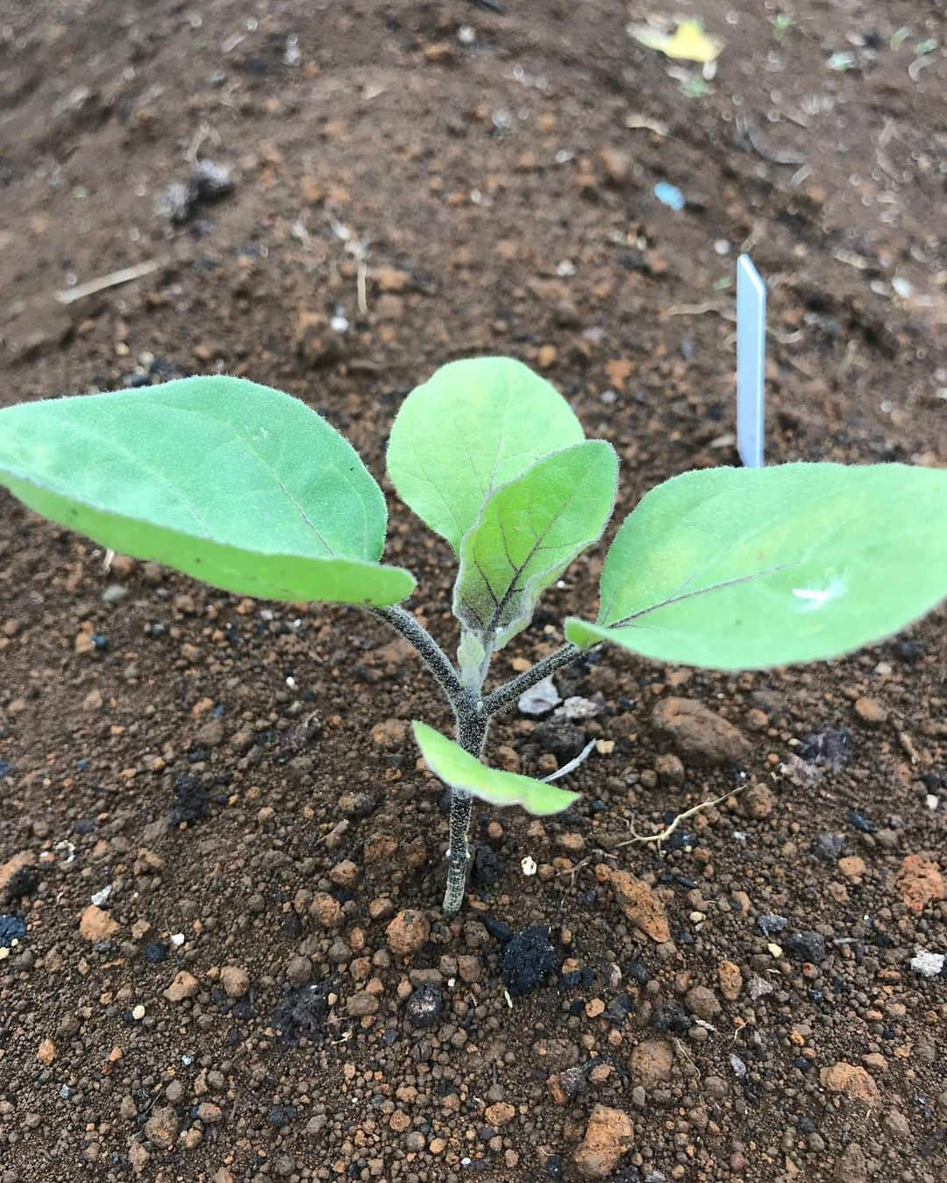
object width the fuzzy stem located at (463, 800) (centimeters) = 0.5
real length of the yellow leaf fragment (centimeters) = 4.7
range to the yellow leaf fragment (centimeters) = 67.4
